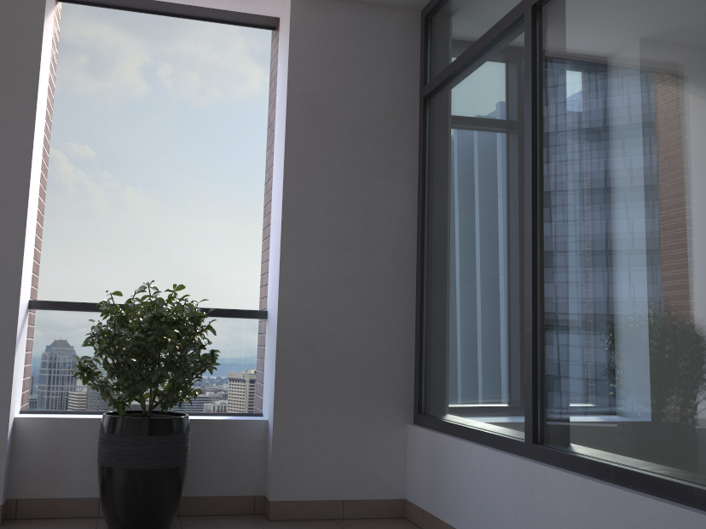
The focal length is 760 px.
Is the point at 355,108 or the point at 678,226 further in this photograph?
the point at 355,108

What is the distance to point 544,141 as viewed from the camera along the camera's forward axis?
3.06 meters

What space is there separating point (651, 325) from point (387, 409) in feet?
6.67

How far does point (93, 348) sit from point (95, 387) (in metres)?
0.51

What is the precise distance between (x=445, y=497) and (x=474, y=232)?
128 cm

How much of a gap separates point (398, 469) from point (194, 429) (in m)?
1.12

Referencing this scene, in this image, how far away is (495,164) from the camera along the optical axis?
11.4 ft

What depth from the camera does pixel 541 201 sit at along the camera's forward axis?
3050mm

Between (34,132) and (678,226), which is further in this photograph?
(34,132)

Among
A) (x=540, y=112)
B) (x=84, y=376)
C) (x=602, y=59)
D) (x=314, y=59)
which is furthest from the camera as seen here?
(x=314, y=59)

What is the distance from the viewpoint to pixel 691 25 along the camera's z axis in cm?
227

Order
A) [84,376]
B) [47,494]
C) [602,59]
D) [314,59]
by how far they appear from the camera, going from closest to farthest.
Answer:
[602,59], [84,376], [47,494], [314,59]

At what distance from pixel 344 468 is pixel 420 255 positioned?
48.5 inches

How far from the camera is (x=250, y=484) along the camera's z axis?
4.08 m

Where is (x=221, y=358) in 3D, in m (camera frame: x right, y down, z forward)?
(-0.75, 0.53, 4.29)

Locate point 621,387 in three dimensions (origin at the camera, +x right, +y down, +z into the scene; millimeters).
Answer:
(871, 399, 2501)

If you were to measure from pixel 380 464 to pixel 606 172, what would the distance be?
2175 millimetres

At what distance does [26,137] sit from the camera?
12.4 ft

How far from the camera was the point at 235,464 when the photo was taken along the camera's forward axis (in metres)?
4.07

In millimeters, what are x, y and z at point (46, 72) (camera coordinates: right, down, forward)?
(-1684, -1054, 4077)

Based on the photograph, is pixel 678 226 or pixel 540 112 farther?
pixel 540 112

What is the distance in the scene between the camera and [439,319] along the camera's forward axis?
158 inches

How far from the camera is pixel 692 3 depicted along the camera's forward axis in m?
2.27
